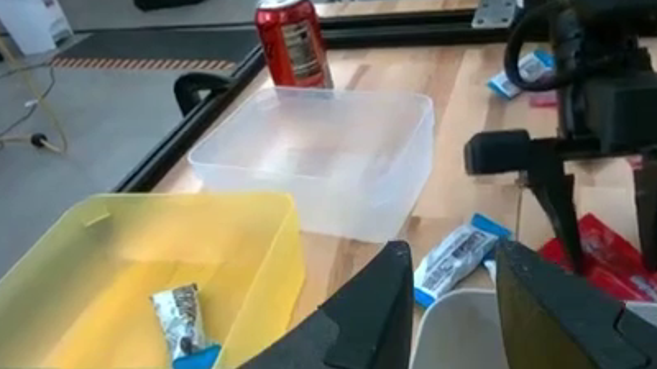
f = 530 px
1. Along the gripper's forward direction, how far do the fingertips have left to the shallow yellow plastic bin near <64, 318>?
a) 13 centimetres b) 7 centimetres c) 4 centimetres d) 23 centimetres
d) 23 centimetres
2. how far the red candy packet near <616, 271> from gripper fingers
a) 15 centimetres b) 29 centimetres c) 53 centimetres
b) 29 centimetres
3. Horizontal alignment with the shallow yellow plastic bin near <64, 318> requires moving which way, left or right?
a) right b) left
b) left
